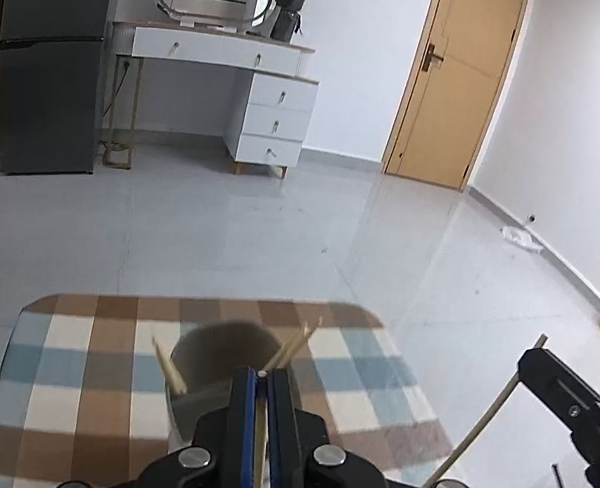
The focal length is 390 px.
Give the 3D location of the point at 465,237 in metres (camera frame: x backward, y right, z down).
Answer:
(-2.209, 1.002, -0.054)

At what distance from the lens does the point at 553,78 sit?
2301 millimetres

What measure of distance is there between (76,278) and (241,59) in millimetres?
1178

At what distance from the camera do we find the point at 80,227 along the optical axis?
1.240 meters

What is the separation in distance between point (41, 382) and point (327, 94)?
2.320 metres

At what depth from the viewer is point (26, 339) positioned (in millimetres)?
405

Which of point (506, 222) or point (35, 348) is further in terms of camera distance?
point (506, 222)

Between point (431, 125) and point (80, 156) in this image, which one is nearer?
point (80, 156)

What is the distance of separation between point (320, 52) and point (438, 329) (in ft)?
5.651

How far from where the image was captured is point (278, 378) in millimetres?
109

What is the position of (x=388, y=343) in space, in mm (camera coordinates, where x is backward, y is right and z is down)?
(-611, 146, 158)

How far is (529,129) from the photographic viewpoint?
8.418 feet

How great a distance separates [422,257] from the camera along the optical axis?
178.0 cm

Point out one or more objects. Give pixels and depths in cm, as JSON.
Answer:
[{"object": "grey cup", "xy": [225, 355], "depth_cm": 29.6}, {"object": "checked counter", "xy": [108, 361], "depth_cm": 42.7}]

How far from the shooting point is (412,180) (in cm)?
289.3

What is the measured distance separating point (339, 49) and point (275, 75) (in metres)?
0.713

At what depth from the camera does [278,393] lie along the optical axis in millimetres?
99

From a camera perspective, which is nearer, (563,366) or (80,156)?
(563,366)
